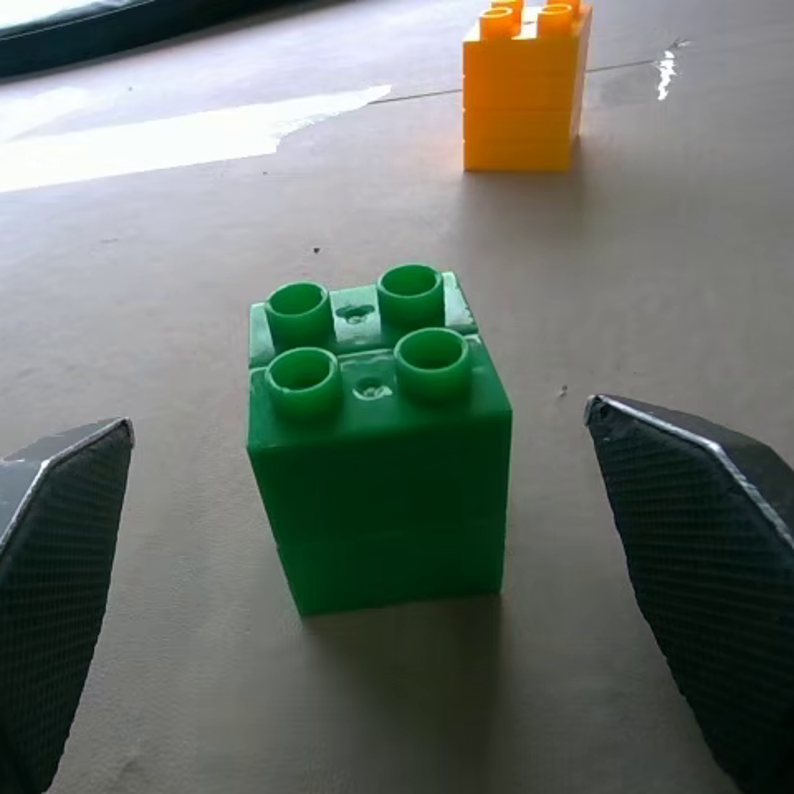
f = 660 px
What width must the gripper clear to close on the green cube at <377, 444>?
around 3.6 cm
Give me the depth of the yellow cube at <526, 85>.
around 20.4 cm
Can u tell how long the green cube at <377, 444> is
around 5.3 cm
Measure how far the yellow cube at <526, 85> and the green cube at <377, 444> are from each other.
around 16.8 cm
